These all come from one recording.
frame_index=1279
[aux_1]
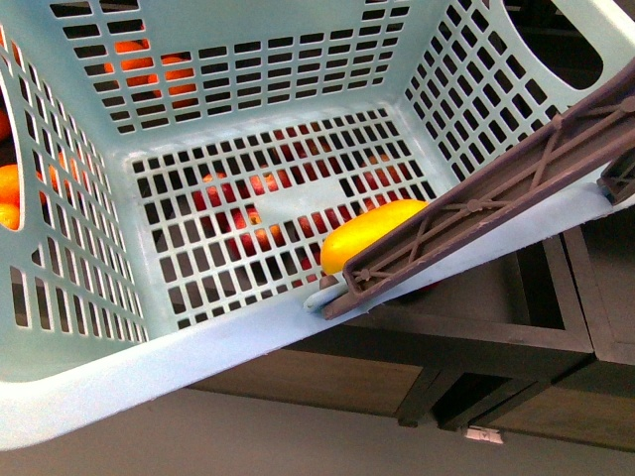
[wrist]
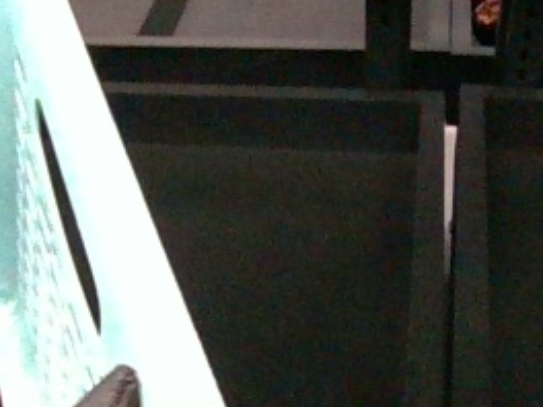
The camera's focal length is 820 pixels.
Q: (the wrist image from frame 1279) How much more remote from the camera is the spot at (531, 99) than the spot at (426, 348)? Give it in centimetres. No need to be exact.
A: Around 27 cm, I think.
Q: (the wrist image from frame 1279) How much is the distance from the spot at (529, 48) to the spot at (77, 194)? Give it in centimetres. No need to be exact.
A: It's about 74 cm.
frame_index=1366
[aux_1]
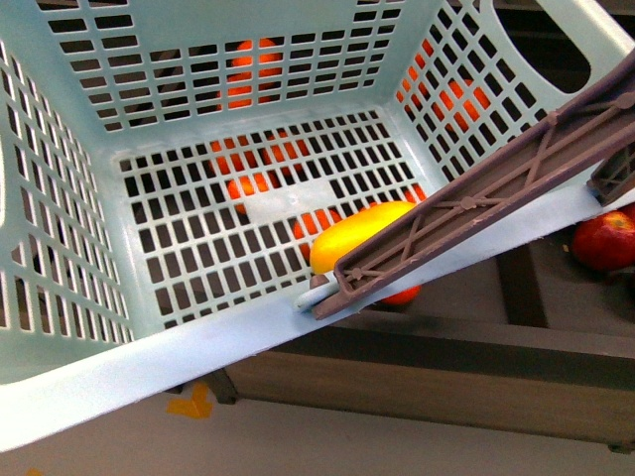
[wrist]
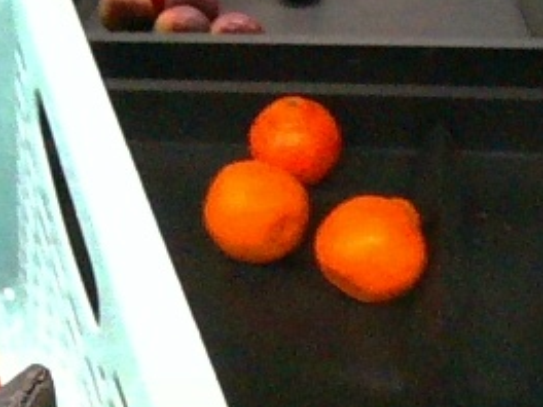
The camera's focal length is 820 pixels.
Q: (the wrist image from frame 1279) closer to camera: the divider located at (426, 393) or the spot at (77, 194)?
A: The spot at (77, 194) is closer.
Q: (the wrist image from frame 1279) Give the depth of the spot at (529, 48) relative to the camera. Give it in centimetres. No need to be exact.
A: I'd say 89 cm.
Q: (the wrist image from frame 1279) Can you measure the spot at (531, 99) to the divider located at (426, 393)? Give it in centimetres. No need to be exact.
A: Approximately 43 cm.
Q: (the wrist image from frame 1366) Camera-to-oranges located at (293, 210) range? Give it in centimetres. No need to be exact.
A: It's 71 cm away.
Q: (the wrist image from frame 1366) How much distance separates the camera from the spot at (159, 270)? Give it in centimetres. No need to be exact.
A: I'd estimate 23 cm.
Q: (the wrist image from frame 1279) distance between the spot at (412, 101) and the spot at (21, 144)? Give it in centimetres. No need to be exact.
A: Close to 59 cm.
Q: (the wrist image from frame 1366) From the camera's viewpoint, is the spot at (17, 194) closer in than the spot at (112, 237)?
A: no
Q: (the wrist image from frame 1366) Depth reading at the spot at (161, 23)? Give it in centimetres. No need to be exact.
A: Approximately 97 cm.
